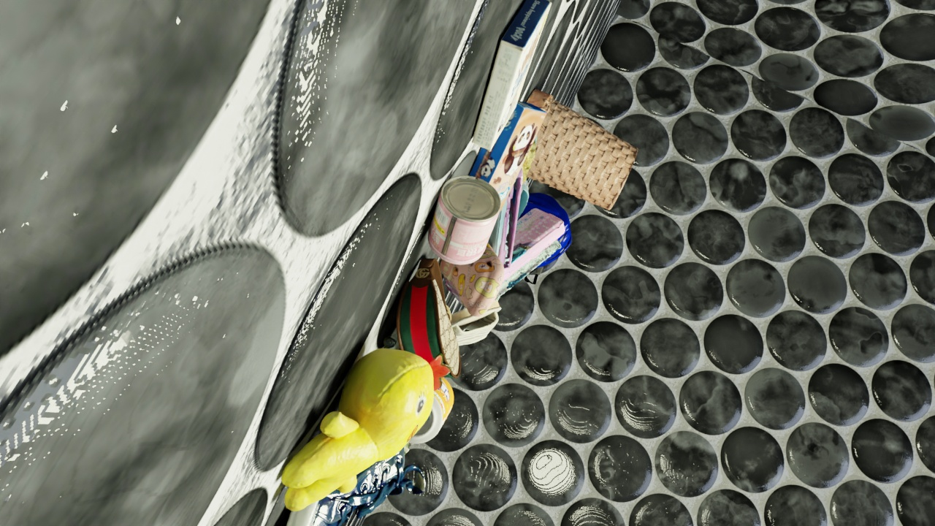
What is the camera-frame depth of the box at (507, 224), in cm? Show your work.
Edge pixels: (520, 169), (505, 267)
True size parallel to the image plane ≈ 15.3 cm
Size in the image = √((520 − 505)² + (267 − 169)²) = 99 px
Focal length ≈ 670 px
Depth = focal length × true size / size in the image = 670 × 15.3 / 99 = 103.5 cm
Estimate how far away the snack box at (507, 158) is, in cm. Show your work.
Edge pixels: (540, 108), (486, 182)
True size parallel to the image plane ≈ 12.1 cm
Size in the image = √((540 − 486)² + (182 − 108)²) = 92 px
Depth = focal length × true size / size in the image = 670 × 12.1 / 92 = 88.1 cm
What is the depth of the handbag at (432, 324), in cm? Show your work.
Edge pixels: (422, 258), (452, 376)
True size parallel to the image plane ≈ 15.1 cm
Size in the image = √((452 − 422)² + (376 − 258)²) = 122 px
Depth = focal length × true size / size in the image = 670 × 15.1 / 122 = 82.9 cm
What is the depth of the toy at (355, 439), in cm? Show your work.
Edge pixels: (406, 350), (297, 510)
True size parallel to the image plane ≈ 19.3 cm
Size in the image = √((406 − 297)² + (510 − 350)²) = 194 px
Depth = focal length × true size / size in the image = 670 × 19.3 / 194 = 66.7 cm
